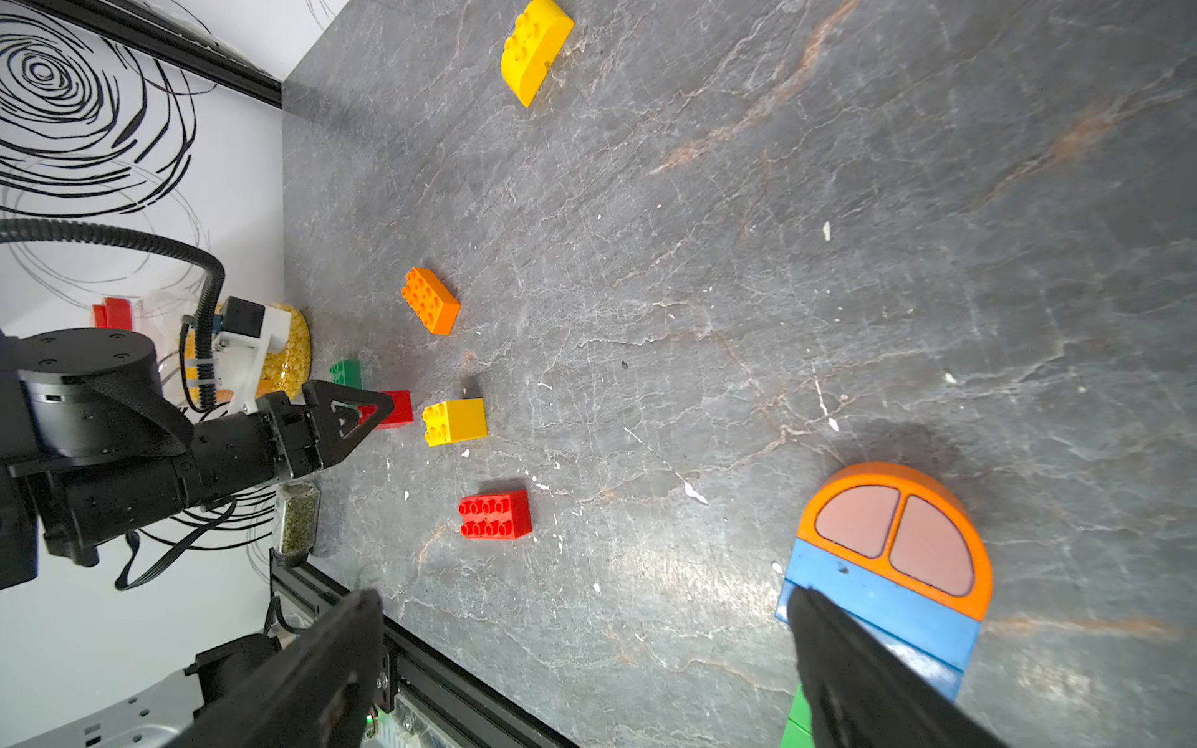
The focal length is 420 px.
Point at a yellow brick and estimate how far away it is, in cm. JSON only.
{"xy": [455, 419], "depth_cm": 35.0}
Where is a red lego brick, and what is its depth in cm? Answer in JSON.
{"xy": [496, 518], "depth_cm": 33.3}
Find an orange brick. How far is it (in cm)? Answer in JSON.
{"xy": [434, 305], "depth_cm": 38.1}
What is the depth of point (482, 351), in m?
0.371
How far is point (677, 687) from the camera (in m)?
0.258
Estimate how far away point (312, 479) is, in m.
0.601
